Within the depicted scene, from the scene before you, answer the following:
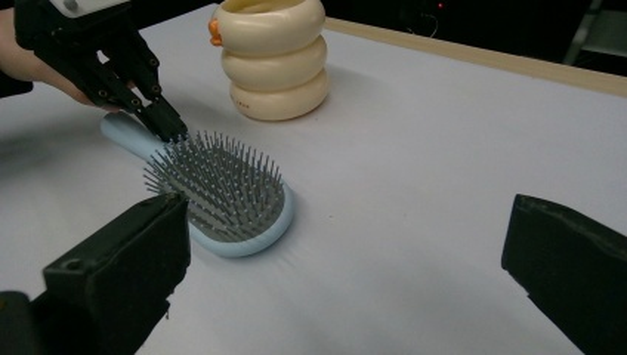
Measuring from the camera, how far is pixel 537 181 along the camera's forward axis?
233mm

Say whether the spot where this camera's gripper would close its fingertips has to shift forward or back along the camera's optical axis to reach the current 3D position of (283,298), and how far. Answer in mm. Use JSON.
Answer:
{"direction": "forward", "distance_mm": 74}

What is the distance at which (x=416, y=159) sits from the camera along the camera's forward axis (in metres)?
0.26

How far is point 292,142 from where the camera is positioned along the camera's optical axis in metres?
0.29

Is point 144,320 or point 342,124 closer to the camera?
point 144,320

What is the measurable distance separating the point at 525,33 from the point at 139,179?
56.81 inches

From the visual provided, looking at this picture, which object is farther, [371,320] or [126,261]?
[371,320]

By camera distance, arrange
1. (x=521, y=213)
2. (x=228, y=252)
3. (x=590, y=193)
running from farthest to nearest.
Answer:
1. (x=590, y=193)
2. (x=228, y=252)
3. (x=521, y=213)

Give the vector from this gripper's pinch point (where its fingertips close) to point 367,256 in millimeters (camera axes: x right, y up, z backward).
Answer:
(25, -43, -89)

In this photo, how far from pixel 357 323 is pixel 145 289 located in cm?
13.3

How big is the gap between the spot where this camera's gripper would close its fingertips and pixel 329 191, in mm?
133

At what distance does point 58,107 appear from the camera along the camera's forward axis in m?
0.39

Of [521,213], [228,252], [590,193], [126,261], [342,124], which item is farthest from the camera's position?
[342,124]

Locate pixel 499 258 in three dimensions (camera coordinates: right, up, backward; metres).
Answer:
(0.112, -0.048, -0.191)

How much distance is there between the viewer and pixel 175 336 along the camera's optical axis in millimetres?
176

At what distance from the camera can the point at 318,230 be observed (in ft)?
0.72

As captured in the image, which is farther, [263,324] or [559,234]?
[263,324]

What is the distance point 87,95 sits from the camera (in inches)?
9.45

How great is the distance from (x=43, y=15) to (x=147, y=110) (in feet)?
0.27

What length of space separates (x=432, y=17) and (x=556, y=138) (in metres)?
1.54

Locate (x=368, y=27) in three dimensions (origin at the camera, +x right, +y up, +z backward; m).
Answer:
(0.095, 0.254, -0.543)

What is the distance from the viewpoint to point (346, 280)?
0.19 metres

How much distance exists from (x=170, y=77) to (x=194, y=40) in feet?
0.42

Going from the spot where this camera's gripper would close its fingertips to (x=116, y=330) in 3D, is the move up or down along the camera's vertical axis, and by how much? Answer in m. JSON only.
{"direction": "down", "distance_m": 0.022}

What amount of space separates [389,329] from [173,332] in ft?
0.39

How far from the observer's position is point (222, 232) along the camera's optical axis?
19.5cm

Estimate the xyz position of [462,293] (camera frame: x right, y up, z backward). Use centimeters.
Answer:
(8.3, -6.5, -17.8)
